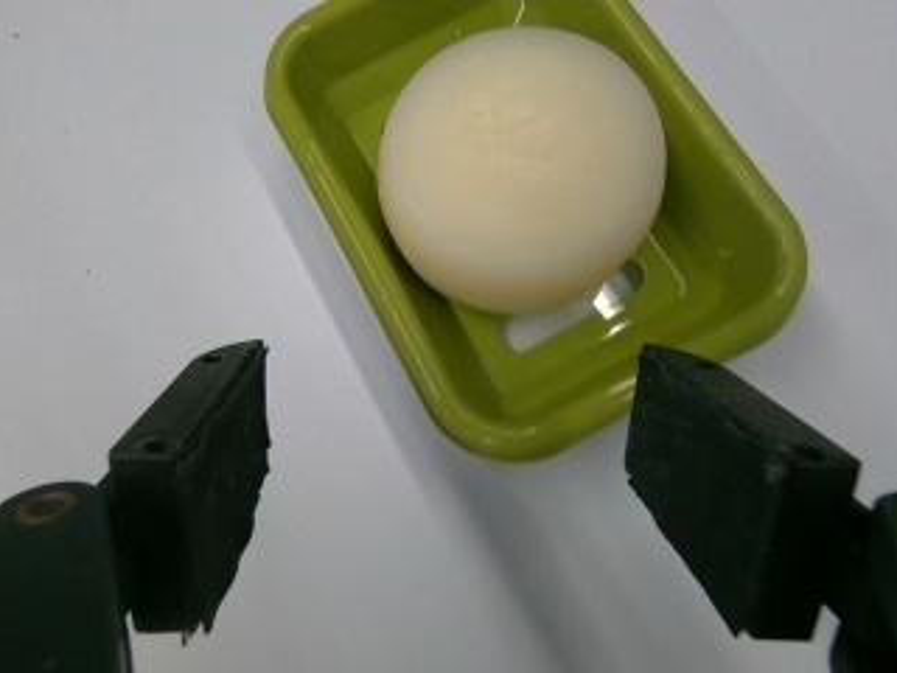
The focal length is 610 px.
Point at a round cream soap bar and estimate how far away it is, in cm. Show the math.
Location: (519, 166)
Endpoints: (416, 271), (625, 63)
Size in the image = √((625 - 416)² + (271 - 63)²) = 295 px
Actual size ≈ 6.7 cm
Distance = focal length · actual size / size in the image = 610 · 6.7 / 295 = 13.9 cm
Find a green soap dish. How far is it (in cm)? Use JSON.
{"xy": [730, 239], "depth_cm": 14.7}
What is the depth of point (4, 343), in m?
0.189
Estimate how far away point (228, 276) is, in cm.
18.5
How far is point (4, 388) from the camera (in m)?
0.186
